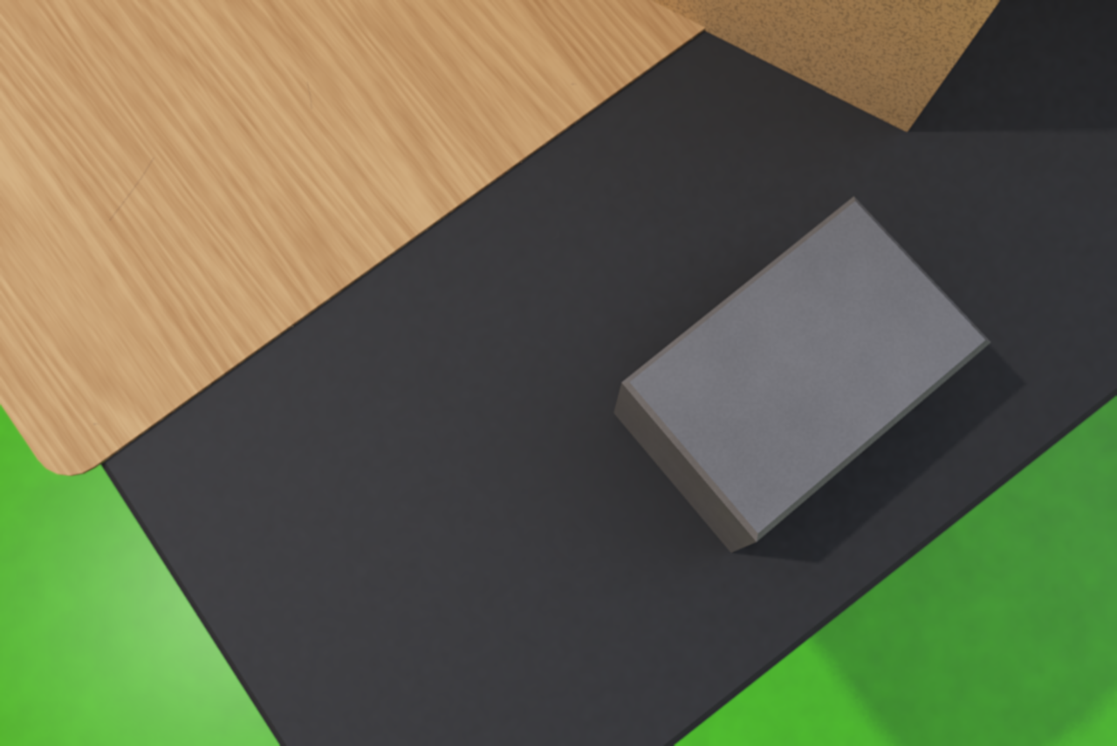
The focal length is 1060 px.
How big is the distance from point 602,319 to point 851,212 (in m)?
0.076

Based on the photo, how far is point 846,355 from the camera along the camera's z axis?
0.863 feet

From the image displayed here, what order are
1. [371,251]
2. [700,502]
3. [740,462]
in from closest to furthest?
[740,462]
[700,502]
[371,251]

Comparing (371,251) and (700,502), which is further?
(371,251)

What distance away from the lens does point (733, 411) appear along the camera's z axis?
0.852 ft

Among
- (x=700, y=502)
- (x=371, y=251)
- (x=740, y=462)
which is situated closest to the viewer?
(x=740, y=462)

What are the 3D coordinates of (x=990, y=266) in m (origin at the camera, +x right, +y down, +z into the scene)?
(0.127, -0.031, 0.312)

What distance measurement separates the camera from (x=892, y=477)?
0.975ft

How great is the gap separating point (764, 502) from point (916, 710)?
0.863 metres

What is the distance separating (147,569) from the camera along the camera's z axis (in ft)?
3.420

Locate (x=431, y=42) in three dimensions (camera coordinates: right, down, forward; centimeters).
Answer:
(-3.9, -10.2, 32.7)

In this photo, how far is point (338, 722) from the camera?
0.282 metres

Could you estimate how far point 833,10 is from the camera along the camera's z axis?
11.38 inches

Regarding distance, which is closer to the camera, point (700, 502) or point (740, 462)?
point (740, 462)

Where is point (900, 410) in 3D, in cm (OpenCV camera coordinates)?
(8.4, 0.9, 26.0)

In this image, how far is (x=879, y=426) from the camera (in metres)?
0.259

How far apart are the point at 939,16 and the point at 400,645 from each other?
217 mm

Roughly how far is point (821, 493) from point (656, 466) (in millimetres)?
47

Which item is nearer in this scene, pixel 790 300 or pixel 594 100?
pixel 790 300

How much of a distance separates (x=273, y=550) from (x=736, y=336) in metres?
0.139

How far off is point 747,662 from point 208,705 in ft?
2.813

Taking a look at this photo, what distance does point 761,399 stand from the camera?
10.25 inches

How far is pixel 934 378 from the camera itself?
26.2 centimetres
